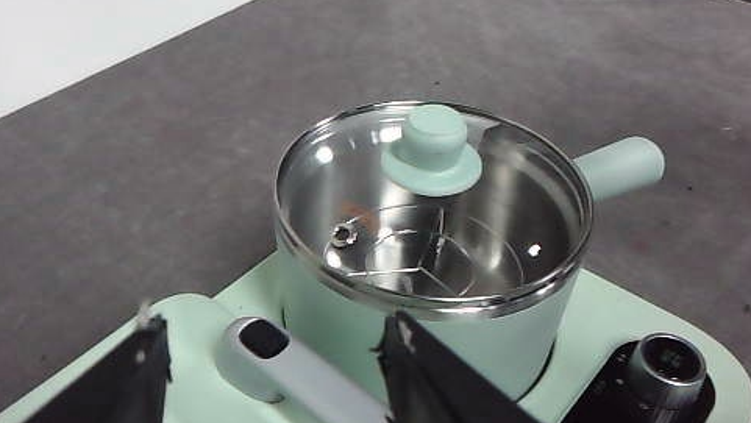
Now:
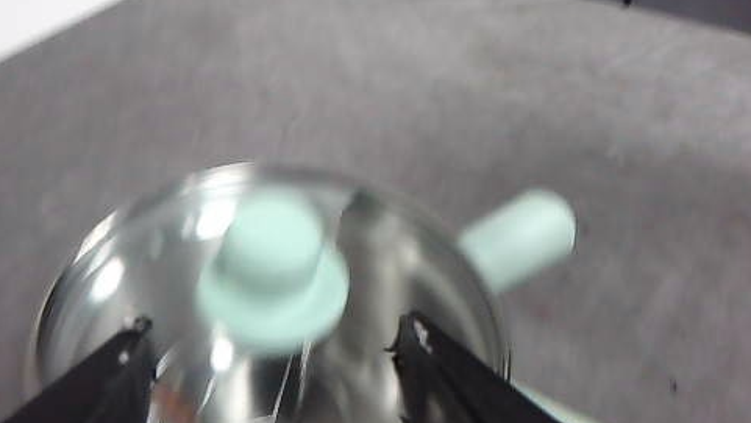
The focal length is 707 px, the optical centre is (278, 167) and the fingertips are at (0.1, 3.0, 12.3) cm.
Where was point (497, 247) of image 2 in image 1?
[597, 171]
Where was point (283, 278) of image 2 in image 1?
[440, 154]
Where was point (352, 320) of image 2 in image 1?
[474, 218]
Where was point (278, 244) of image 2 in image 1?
[439, 132]
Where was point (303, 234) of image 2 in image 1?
[455, 128]
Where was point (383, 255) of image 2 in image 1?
[506, 169]
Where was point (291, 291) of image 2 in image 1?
[444, 165]
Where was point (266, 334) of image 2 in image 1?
[426, 189]
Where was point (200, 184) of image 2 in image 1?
[379, 109]
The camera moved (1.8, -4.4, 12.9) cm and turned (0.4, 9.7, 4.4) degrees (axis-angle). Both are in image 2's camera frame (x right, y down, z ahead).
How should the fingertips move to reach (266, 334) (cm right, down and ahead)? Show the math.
Same point in image 1: (426, 189)
Lens distortion: small
With the camera's turn undone = (426, 189) rotated by (-0.4, -9.7, -4.4) degrees = (306, 187)
Parallax in y = 187 − 334 = -147 px
Pixels from centre = 187 − 167 = 20 px
Depth = (focal length × move down − pixels from centre × move ahead) ÷ parallax = (707 × (-4.4) − 20 × 12.9) ÷ (-147) = (-3110.8 − 258) ÷ (-147) = -3368.8 ÷ (-147) = 22.9 cm
Right of the camera = (x − centre x) × depth ÷ focal length = (266 − 278) × 22.9 ÷ 707 = -0.4 cm
Down from the camera = (y − centre y) × depth ÷ focal length = (334 − 167) × 22.9 ÷ 707 = 5.4 cm
From the fingertips = (right, down, depth) − fingertips = (-0.4, 5.4, 22.9) − (0.1, 3.0, 12.3) = (-0.5, 2.4, 10.6) cm
Between the fingers? no
